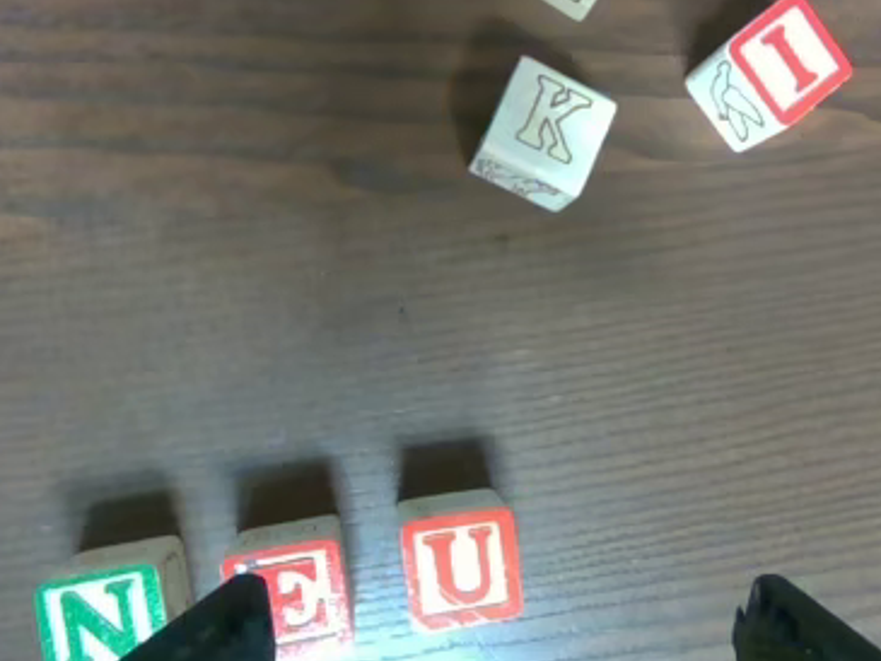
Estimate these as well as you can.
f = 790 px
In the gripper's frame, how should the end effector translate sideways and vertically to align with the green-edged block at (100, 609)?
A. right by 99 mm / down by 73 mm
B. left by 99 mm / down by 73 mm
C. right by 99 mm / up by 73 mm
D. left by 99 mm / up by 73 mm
B. left by 99 mm / down by 73 mm
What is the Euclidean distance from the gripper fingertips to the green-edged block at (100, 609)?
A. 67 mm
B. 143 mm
B. 143 mm
